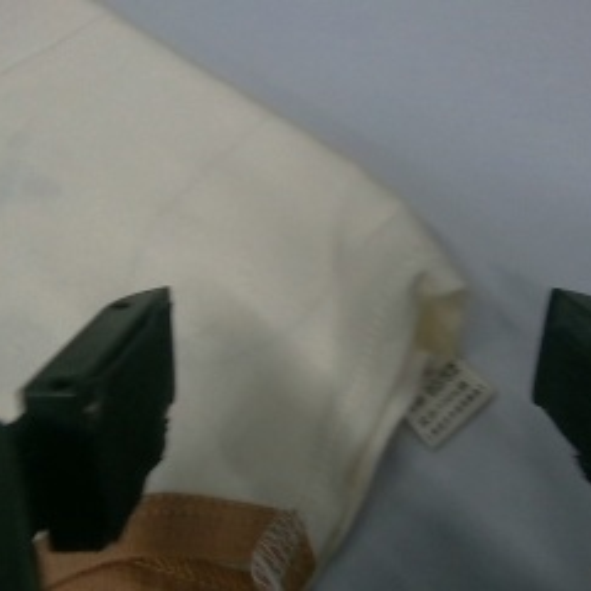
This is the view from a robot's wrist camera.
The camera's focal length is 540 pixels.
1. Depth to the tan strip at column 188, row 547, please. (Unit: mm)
97 millimeters
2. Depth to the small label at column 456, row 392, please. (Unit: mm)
113 millimeters
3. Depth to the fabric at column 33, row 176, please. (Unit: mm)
153 millimeters
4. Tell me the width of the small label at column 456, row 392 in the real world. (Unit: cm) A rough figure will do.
1 centimeter
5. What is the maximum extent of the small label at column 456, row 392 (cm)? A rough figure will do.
2 centimeters
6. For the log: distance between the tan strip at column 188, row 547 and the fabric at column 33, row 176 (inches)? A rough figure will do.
4 inches
